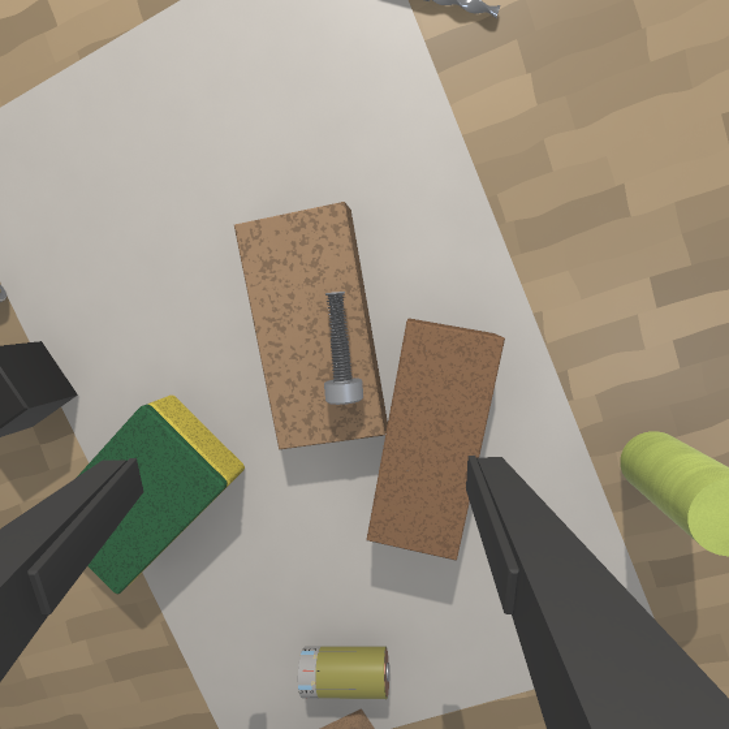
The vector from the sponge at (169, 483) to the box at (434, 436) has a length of 5.6 inches.
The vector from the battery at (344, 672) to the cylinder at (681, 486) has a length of 7.9 inches.
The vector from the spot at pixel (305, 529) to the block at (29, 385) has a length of 6.8 inches.
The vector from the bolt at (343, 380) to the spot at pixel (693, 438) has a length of 7.4 inches.
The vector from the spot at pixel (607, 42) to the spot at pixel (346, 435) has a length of 9.1 inches.
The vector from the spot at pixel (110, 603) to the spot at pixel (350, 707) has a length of 6.6 inches.
